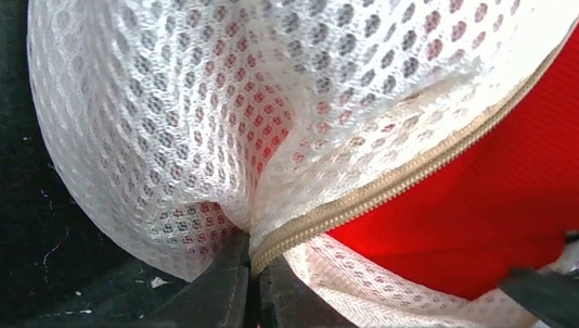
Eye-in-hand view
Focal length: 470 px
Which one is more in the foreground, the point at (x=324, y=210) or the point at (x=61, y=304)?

the point at (x=324, y=210)

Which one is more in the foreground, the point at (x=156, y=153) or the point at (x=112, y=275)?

the point at (x=156, y=153)

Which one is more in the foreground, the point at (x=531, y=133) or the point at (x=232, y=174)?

the point at (x=232, y=174)

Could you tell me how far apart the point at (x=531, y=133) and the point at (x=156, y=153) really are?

11 cm

